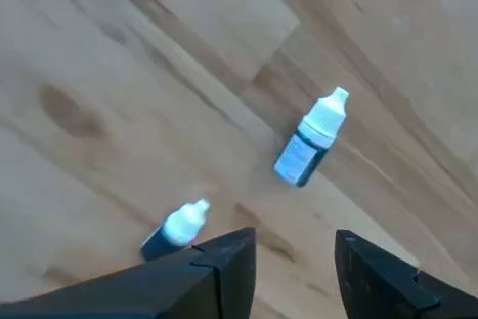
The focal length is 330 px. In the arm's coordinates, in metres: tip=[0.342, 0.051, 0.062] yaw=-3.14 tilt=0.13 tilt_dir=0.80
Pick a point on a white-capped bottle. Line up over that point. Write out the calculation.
White-capped bottle: pixel (313, 138)
Where the gripper would land: (302, 176)
Error right in the image ≈ 0.004 m
Error up in the image ≈ 0.018 m
Image right, in the arm's axes = (cos(yaw), sin(yaw)) = (cos(-3.14), sin(-3.14)) = (-1.000, -0.002)
Image up, in the arm's axes = (-sin(yaw), cos(yaw)) = (0.002, -1.000)
Move = error right * image right + error up * image up = 0.004 * (-1.000, -0.002) + 0.018 * (0.002, -1.000) = (-0.004, -0.018) m
Target = tip + move = (0.342, 0.051) + (-0.004, -0.018) = (0.338, 0.033) m
Length of the move = sqrt((-0.004)^2 + (-0.018)^2) = 0.018 m
Already lined up (within 0.02 m)? 0.018 < 0.02, so yes
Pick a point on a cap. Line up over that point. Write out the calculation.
Cap: pixel (183, 224)
Where the gripper would land: (302, 176)
Error right in the image ≈ -0.060 m
Error up in the image ≈ -0.030 m
Image right, in the arm's axes = (cos(yaw), sin(yaw)) = (cos(-3.14), sin(-3.14)) = (-1.000, -0.002)
Image up, in the arm's axes = (-sin(yaw), cos(yaw)) = (0.002, -1.000)
Move = error right * image right + error up * image up = -0.060 * (-1.000, -0.002) + (-0.030) * (0.002, -1.000) = (0.060, 0.030) m
Target = tip + move = (0.342, 0.051) + (0.060, 0.030) = (0.402, 0.081) m
Length of the move = sqrt(0.060^2 + 0.030^2) = 0.067 m
Already lined up (within 0.02 m)? 0.067 >= 0.02, so no
